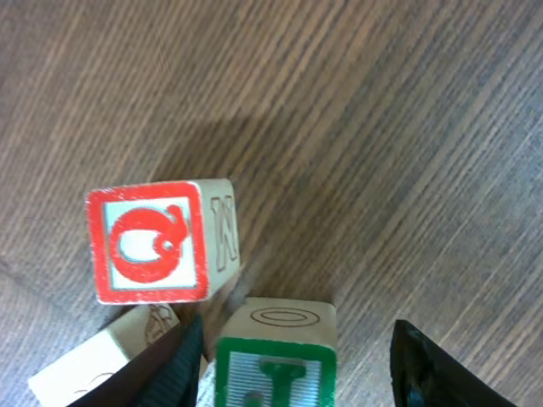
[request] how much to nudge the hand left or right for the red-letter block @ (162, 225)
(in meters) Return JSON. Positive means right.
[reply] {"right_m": -0.032}
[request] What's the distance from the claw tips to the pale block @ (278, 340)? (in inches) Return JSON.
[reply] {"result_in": 0.4}
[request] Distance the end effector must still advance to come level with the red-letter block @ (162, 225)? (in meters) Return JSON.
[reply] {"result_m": 0.007}
